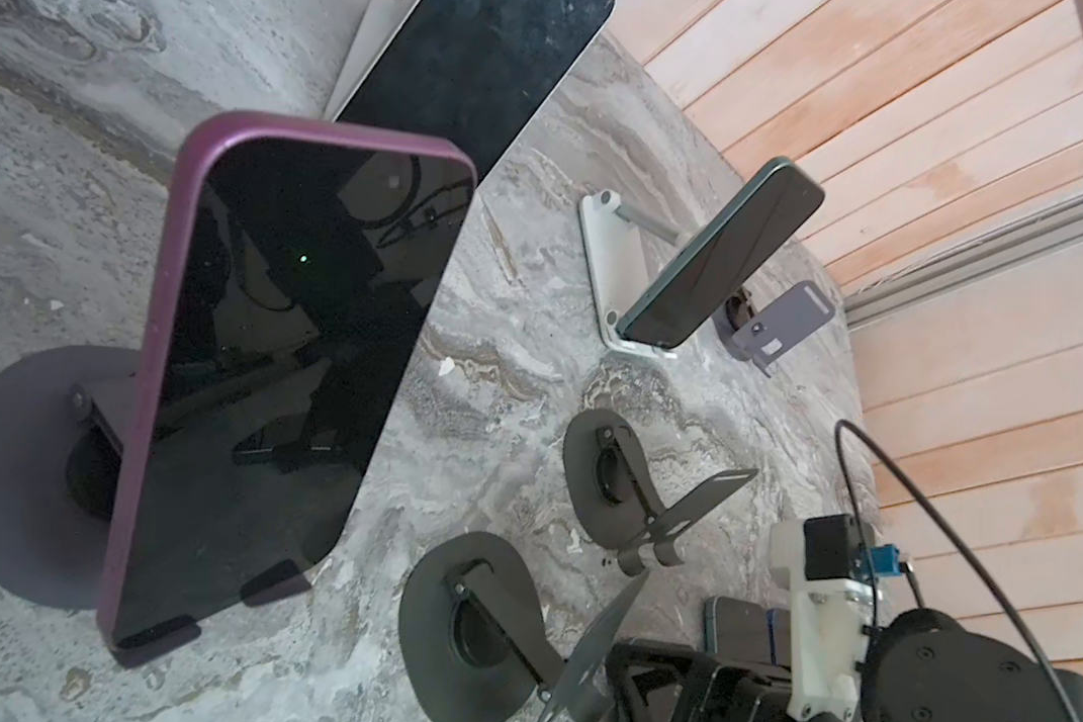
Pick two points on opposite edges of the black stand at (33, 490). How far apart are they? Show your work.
Actual span ≈ 7.4 cm
Opposite edges: (16, 595), (57, 348)
Span in the image = √((57 - 16)² + (595 - 348)²) = 250 px
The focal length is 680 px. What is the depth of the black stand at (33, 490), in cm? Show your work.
Depth = focal length · actual span / span in the image = 680 · 7.4 / 250 = 20.1 cm
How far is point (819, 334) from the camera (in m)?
0.819
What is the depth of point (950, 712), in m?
0.238
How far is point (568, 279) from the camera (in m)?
0.457
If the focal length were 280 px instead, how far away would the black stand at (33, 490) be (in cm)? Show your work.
Depth = focal length · actual span / span in the image = 280 · 7.4 / 250 = 8.3 cm
